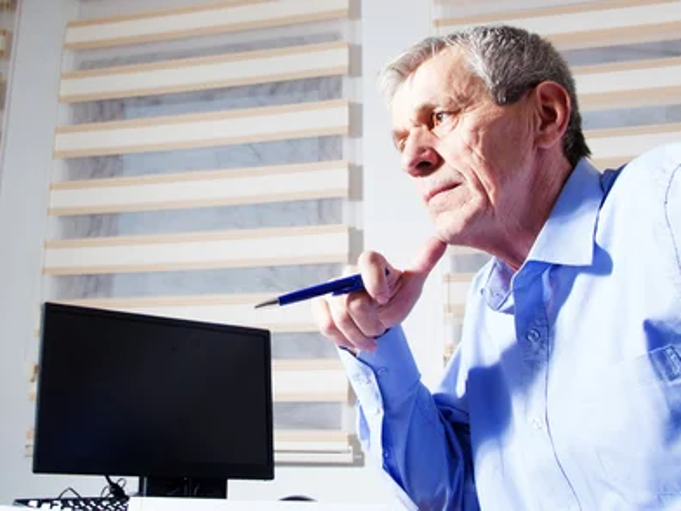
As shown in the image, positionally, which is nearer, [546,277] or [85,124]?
[546,277]

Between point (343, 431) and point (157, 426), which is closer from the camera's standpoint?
point (157, 426)

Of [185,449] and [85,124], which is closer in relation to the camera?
[185,449]

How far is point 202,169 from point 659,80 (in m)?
1.24

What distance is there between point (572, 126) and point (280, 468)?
1.38m

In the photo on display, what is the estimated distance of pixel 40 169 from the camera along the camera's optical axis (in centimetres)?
257

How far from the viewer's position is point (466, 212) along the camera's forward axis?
1026 millimetres

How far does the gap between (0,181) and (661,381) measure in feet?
7.35

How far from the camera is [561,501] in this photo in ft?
2.99

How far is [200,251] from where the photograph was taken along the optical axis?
7.83 ft

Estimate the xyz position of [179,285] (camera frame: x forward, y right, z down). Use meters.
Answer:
(2.38, -0.45, 0.08)

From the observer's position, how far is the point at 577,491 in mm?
895

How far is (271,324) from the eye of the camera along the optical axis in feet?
7.49

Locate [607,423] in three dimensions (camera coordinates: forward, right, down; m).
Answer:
(0.85, 0.26, 0.16)

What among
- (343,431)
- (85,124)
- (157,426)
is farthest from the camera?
(85,124)

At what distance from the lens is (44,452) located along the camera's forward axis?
4.86 feet

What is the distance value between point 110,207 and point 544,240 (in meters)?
1.77

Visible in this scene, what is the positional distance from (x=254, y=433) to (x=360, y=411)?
2.44ft

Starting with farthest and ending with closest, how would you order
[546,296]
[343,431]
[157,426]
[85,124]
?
[85,124] > [343,431] > [157,426] > [546,296]

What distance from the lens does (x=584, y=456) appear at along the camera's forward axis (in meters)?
0.87

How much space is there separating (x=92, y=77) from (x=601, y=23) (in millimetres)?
1473

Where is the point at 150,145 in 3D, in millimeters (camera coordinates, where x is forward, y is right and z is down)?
(2515, -560, -325)

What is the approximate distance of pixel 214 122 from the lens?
2.49 m
